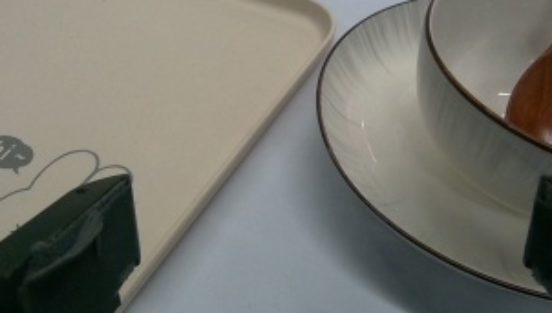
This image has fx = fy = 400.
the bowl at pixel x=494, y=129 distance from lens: 11 centimetres
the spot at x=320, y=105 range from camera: 18 centimetres
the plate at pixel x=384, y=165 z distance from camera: 19 centimetres
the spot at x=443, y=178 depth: 18 centimetres
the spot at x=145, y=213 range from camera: 18 centimetres
